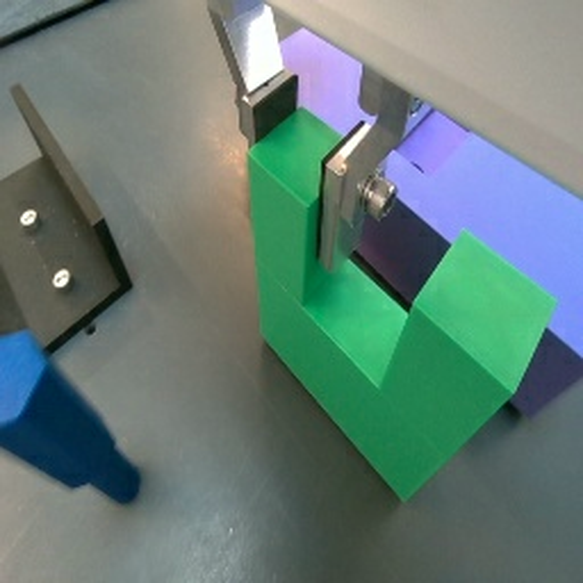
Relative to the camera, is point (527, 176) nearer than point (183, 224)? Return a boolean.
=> True
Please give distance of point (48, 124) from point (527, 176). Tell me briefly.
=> Best guess: 35.0 centimetres.
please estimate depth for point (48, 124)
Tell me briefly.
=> It's 29.2 centimetres away.
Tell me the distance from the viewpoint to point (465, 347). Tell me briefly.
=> The depth is 9.8 centimetres.
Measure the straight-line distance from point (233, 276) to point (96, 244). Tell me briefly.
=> Around 9.1 centimetres.
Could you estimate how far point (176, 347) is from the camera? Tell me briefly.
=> I'd estimate 20.9 centimetres.
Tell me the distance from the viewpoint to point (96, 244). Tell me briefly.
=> Its depth is about 23.1 centimetres.
